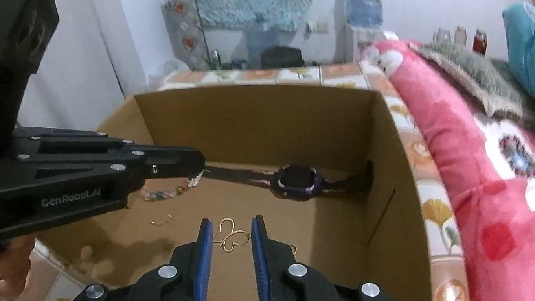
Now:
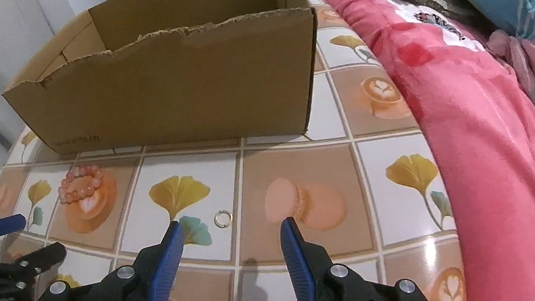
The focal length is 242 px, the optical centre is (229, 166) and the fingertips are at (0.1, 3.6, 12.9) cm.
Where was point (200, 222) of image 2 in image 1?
out of view
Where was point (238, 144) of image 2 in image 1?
out of view
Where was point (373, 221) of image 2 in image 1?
out of view
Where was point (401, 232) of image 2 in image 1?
out of view
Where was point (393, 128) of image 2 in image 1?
out of view
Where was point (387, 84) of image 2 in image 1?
[461, 288]
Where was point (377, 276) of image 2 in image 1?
out of view
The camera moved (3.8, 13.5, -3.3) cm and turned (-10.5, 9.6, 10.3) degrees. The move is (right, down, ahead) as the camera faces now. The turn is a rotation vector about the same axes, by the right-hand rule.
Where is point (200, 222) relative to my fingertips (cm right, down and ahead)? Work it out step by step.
Same point in image 1: out of view, so can't triangulate
Depth by eye ≈ 17.6 cm
Right of the camera = (x - centre x) × depth / focal length = (200 - 229) × 17.6 / 242 = -2.1 cm
Down from the camera = (y - centre y) × depth / focal length = (222 - 166) × 17.6 / 242 = 4.1 cm
From the fingertips = (right, down, depth) - fingertips = (-2.1, 4.1, 17.6) - (0.1, 3.6, 12.9) = (-2.2, 0.5, 4.7) cm
Between the fingers? no
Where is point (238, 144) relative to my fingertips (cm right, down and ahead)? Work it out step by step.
Same point in image 1: out of view, so can't triangulate
Depth by eye ≈ 21.1 cm
Right of the camera = (x - centre x) × depth / focal length = (238 - 229) × 21.1 / 242 = 0.8 cm
Down from the camera = (y - centre y) × depth / focal length = (144 - 166) × 21.1 / 242 = -1.9 cm
From the fingertips = (right, down, depth) - fingertips = (0.8, -1.9, 21.1) - (0.1, 3.6, 12.9) = (0.7, -5.5, 8.2) cm
Between the fingers? no
